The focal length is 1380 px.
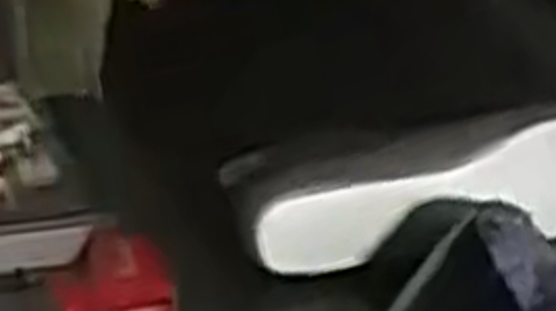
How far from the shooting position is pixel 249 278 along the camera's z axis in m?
0.989

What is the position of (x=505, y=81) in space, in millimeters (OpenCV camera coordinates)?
(200, -65, 1202)

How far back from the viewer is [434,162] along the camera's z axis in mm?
934

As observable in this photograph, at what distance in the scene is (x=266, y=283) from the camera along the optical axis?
0.983 meters

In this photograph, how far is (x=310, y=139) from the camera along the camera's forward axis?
3.385 feet

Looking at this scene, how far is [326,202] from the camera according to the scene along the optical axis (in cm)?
92.7

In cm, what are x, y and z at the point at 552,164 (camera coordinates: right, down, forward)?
(18.9, 0.7, 93.8)

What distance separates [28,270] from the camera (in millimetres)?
914

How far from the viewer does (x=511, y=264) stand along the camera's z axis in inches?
33.79

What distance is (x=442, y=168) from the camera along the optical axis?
92.9 cm

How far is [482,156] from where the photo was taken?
92.8 cm

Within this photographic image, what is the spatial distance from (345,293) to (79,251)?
204 mm

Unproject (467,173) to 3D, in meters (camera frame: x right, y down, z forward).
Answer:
(0.128, 0.012, 0.927)

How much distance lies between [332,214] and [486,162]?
110mm
